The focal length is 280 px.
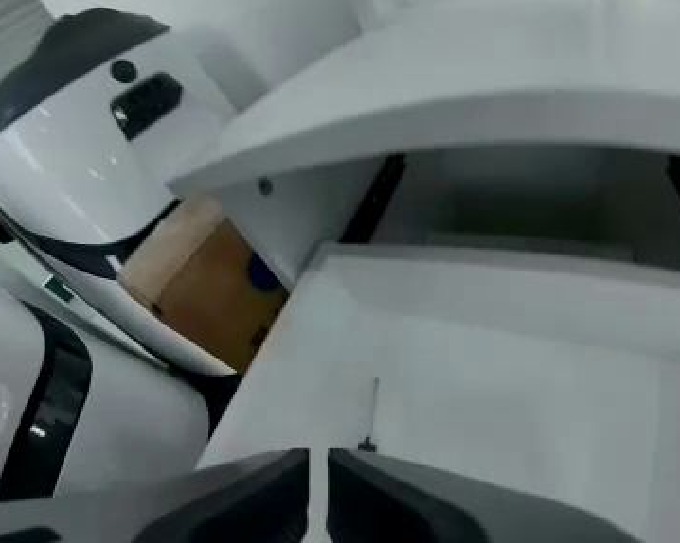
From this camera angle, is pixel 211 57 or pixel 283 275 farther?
pixel 211 57

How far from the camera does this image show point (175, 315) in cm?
27.0

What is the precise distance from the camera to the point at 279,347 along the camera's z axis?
0.645 feet

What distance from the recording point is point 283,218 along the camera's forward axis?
0.759 feet

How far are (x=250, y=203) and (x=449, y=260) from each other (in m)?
0.15

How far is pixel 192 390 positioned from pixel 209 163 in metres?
0.74

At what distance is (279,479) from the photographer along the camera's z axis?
3.05 inches

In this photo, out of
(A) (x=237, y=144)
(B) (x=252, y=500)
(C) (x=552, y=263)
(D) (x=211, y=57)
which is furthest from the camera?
(D) (x=211, y=57)

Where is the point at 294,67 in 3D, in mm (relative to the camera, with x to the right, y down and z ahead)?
(-105, -516, 645)

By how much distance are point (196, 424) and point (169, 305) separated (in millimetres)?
525

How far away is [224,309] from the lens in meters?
0.32

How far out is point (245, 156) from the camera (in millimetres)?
125

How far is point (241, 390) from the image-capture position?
180mm

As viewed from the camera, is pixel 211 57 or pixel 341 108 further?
pixel 211 57

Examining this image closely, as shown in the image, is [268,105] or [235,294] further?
[235,294]

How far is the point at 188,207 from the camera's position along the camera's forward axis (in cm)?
36.2

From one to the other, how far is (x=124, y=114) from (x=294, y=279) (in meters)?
0.47

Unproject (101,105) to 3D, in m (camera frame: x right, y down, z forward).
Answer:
(-0.397, -0.300, 0.368)

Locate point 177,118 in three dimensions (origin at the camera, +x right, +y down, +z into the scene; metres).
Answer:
(-0.319, -0.318, 0.497)

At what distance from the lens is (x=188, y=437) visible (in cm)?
56.3

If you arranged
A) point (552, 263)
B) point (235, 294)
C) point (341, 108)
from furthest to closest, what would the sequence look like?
1. point (235, 294)
2. point (552, 263)
3. point (341, 108)

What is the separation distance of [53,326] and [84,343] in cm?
7.0

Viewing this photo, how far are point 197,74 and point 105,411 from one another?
28.91 inches
